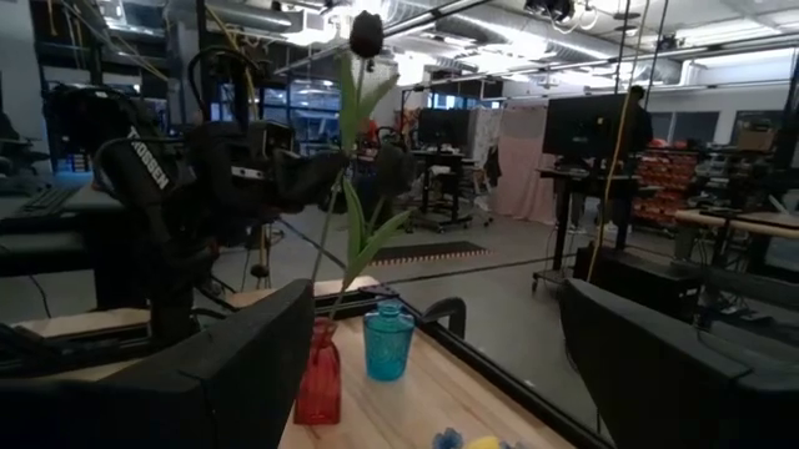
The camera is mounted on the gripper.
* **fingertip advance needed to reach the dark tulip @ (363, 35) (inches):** 14.2
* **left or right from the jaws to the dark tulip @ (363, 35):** left
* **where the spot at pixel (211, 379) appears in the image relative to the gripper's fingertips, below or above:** below
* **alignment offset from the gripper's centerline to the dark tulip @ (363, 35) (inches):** left by 2.0 and up by 3.7
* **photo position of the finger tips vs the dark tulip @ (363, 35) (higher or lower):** lower
